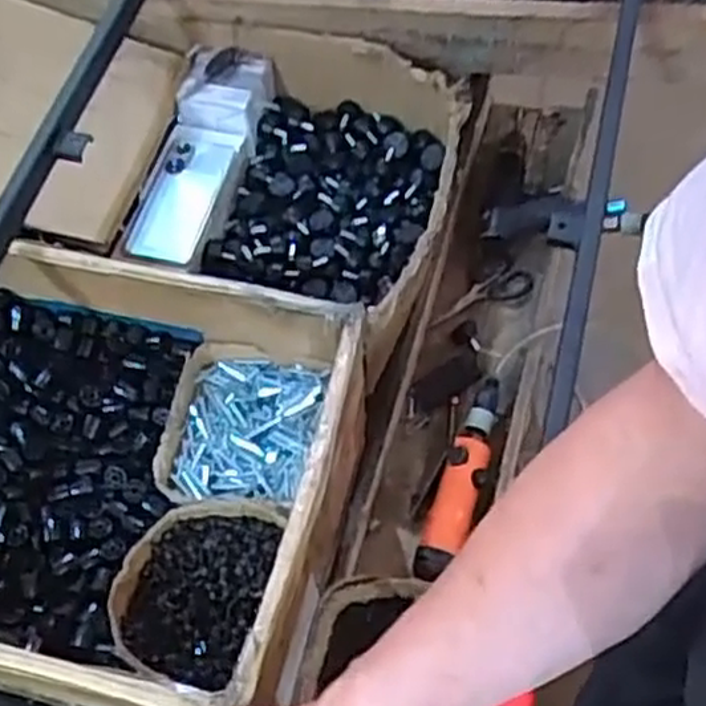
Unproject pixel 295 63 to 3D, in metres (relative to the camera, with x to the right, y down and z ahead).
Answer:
(-0.064, -0.320, 1.040)

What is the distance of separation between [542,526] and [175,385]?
1.557 ft

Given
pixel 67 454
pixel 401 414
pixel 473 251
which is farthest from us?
pixel 473 251

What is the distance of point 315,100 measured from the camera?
1.063 metres

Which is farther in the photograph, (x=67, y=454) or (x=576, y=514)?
(x=67, y=454)

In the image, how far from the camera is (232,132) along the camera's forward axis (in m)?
1.015

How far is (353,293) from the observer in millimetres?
957

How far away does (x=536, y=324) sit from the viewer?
3.201 feet

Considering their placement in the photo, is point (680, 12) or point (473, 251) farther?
point (473, 251)

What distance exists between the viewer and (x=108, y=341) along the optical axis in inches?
34.33

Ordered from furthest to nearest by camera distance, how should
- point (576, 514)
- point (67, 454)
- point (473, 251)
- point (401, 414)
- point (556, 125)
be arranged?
point (556, 125) > point (473, 251) > point (401, 414) > point (67, 454) > point (576, 514)

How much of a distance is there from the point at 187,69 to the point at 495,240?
0.396m

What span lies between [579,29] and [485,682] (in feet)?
2.256

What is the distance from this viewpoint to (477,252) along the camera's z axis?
1039 mm

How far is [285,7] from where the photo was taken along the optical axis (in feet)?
3.290

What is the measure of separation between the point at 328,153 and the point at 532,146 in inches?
10.12

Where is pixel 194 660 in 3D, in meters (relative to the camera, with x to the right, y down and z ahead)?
(-0.127, 0.246, 0.736)

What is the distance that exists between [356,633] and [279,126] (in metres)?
0.563

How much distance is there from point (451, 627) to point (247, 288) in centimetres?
37.7

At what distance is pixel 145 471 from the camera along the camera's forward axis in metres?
0.841

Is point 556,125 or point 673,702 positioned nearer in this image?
point 673,702

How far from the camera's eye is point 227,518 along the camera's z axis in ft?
2.577

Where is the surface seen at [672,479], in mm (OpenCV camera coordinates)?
(150, 60, 442)
